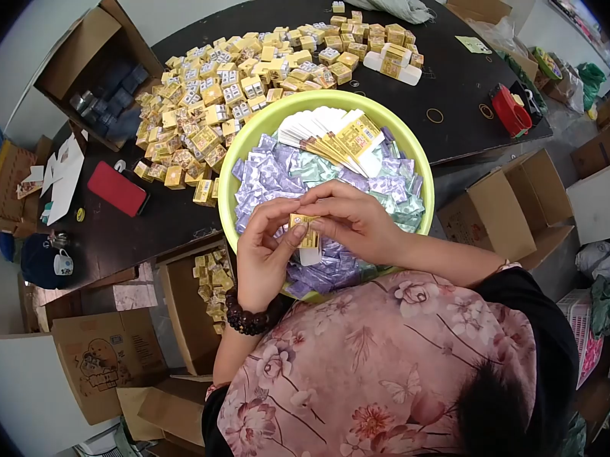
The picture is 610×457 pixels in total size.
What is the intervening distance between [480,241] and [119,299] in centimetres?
202.1

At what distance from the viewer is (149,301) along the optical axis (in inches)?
45.27

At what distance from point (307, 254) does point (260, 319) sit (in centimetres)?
12.3

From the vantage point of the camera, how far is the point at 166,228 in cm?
49.8

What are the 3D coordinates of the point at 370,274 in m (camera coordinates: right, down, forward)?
(0.105, 0.075, 0.363)

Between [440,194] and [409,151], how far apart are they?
0.838 meters

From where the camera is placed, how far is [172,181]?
0.482 metres

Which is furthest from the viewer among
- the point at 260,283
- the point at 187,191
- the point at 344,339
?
the point at 187,191

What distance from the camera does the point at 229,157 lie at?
0.363m

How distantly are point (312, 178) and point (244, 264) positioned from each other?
0.660 feet

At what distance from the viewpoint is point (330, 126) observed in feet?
1.184

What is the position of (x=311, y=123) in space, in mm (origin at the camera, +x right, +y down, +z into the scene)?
(11, -175, 360)

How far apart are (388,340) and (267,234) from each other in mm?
198

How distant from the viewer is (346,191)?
0.261 metres

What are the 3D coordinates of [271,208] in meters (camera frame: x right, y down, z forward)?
(-0.037, -0.022, 0.255)

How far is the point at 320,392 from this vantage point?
179 millimetres

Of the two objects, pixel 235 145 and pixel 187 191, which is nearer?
pixel 235 145

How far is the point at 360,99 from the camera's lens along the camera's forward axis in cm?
34.5

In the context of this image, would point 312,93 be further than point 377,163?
No

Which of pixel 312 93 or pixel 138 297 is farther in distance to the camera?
pixel 138 297

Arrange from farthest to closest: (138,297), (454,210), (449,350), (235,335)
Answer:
(138,297) → (454,210) → (235,335) → (449,350)

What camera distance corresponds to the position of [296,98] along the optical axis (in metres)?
0.348

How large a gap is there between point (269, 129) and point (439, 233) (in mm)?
951
